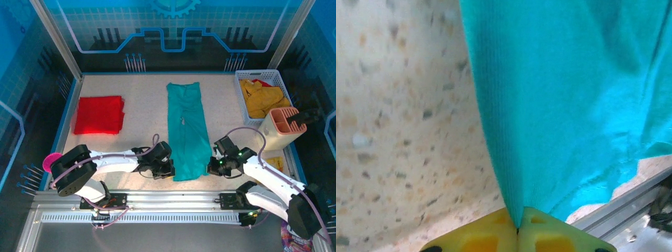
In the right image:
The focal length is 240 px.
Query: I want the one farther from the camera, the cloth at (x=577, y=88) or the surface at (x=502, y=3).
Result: The cloth at (x=577, y=88).
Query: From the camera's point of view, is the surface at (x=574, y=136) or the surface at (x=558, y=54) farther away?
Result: The surface at (x=574, y=136) is deeper.
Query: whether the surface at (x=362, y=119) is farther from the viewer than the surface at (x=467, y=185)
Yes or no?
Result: No.
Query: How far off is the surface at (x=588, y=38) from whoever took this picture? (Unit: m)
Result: About 0.091 meters.
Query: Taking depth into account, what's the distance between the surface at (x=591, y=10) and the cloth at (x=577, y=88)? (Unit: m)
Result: Straight line: 0.029 meters.
